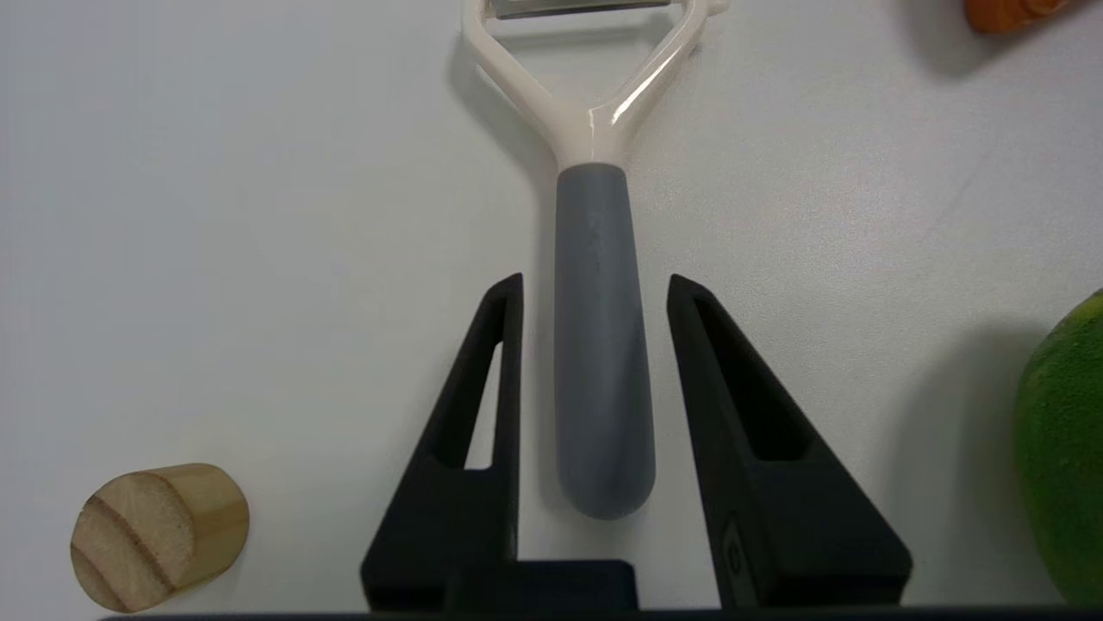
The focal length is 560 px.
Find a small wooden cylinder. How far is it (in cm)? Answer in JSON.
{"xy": [159, 535], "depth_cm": 13.3}
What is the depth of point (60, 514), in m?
0.158
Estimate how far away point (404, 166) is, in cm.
16.4
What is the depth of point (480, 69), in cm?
16.6
